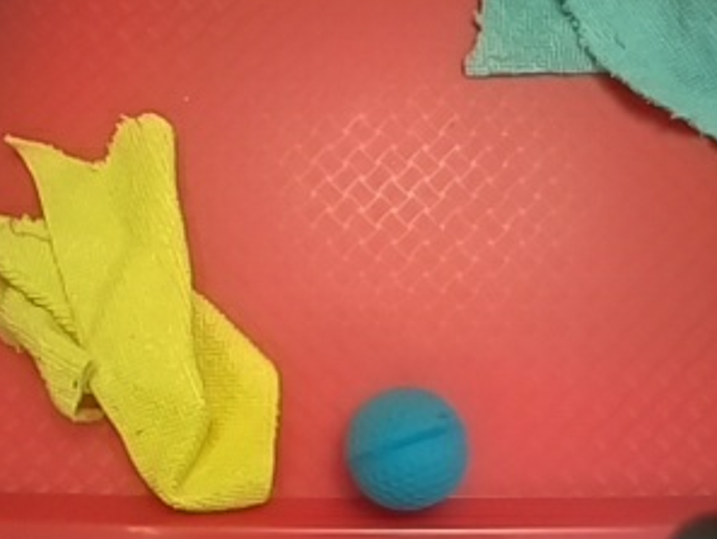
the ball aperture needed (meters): 0.039
